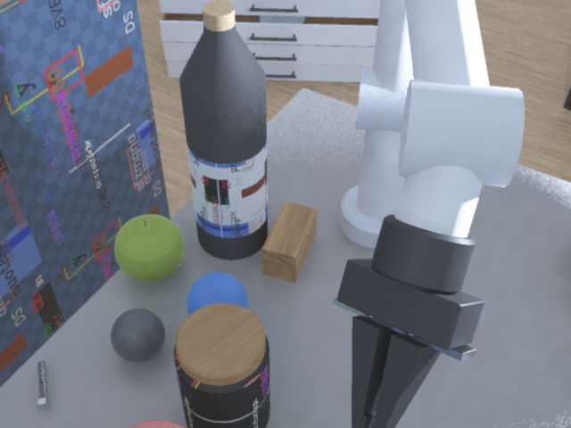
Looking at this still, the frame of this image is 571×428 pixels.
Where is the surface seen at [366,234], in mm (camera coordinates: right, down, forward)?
(98, 25, 830)

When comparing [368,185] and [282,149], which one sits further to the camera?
[282,149]

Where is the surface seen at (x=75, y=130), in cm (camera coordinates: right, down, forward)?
(-36.0, -14.3, 117.2)

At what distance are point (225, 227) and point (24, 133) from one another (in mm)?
463

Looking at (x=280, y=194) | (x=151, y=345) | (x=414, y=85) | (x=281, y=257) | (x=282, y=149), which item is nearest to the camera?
(x=414, y=85)

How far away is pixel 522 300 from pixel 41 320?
0.894m

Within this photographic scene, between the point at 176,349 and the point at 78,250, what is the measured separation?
2.564 ft

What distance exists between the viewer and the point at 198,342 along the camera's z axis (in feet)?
1.939

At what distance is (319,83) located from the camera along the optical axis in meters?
2.504

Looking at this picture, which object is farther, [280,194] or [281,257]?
[280,194]

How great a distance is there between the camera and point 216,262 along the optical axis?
829 millimetres

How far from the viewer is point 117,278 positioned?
810mm

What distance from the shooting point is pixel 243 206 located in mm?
771

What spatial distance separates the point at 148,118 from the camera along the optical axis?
1.344 metres

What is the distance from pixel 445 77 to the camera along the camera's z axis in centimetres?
48.3

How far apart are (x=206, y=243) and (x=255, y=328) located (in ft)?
0.803

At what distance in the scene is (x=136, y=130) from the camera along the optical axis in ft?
4.352
